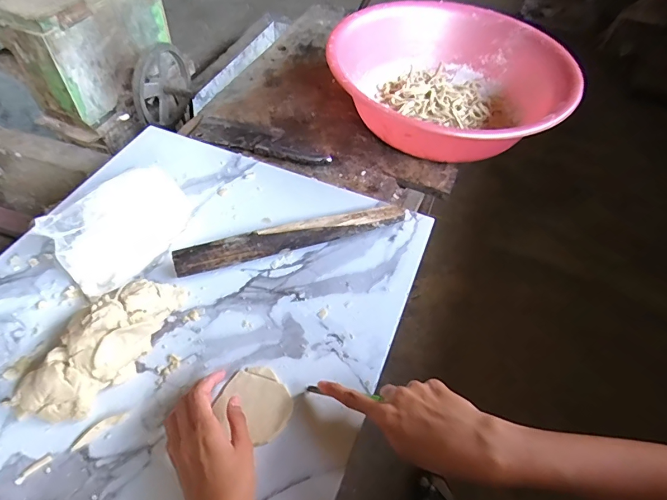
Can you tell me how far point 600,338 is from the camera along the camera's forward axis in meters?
1.393

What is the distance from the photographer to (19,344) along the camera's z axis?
18.35 inches

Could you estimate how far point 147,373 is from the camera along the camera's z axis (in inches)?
17.79

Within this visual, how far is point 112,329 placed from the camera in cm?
41.9

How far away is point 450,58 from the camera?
83.4 cm

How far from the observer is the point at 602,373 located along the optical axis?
1.406m

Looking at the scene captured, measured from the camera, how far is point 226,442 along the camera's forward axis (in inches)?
14.45

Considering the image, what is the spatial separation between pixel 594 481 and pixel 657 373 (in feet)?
4.471

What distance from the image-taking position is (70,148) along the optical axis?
37.99 inches

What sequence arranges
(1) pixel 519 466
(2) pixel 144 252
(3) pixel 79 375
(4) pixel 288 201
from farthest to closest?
(4) pixel 288 201
(2) pixel 144 252
(3) pixel 79 375
(1) pixel 519 466

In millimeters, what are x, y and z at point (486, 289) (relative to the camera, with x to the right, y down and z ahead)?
(589, 153, 1591)

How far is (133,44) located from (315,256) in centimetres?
80.5

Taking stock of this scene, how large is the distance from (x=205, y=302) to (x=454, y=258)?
50.53 inches

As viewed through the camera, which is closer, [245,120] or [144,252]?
[144,252]

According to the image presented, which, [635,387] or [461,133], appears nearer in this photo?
[461,133]

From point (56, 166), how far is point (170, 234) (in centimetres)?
57.3

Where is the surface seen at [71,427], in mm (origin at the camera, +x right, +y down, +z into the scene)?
(-258, 175, 416)

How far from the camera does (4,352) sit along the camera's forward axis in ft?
1.507

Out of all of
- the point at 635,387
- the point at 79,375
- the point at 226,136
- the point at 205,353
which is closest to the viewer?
the point at 79,375

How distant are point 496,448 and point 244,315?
0.302 meters

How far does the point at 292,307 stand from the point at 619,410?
1.457 metres

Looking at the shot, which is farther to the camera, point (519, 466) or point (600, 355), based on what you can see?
point (600, 355)

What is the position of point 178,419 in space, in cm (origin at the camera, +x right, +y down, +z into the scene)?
(-14.4, 15.6, 38.8)
